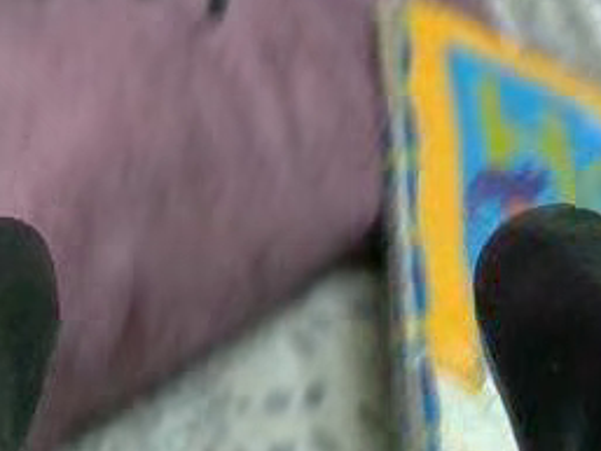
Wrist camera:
the surface at (x=574, y=85) to the surface at (x=410, y=258) dist (centimetres) = 12.8
distance camera to the surface at (x=410, y=258) (centimetres) = 25.1
viewer distance to the surface at (x=527, y=127) (centimetres) = 30.8
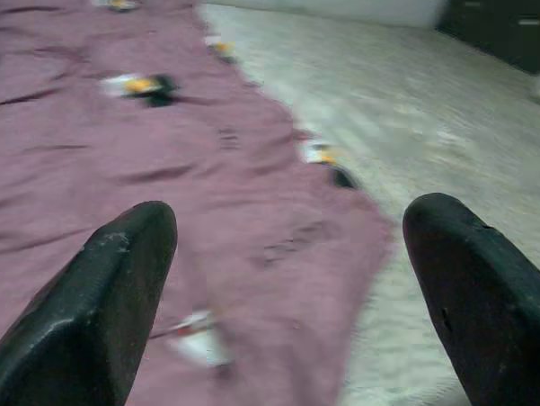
the surface at (x=278, y=79) to the surface at (x=373, y=221) dist (centimetres) = 49.8
distance camera to the surface at (x=427, y=151) (centimetres) = 70.1
viewer distance to the surface at (x=166, y=93) (centimetres) = 61.9
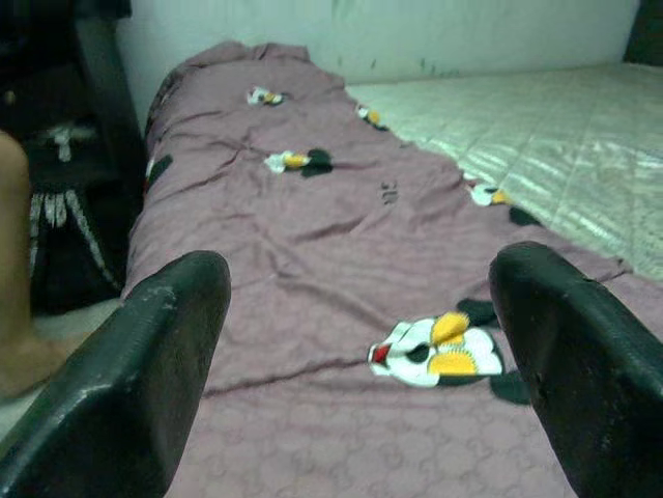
the surface at (x=456, y=120) to the surface at (x=197, y=186) dist (centimetres) = 65.1
distance camera to the surface at (x=456, y=120) (centimetres) = 101.3
viewer distance to the surface at (x=599, y=252) (centimetres) = 50.9
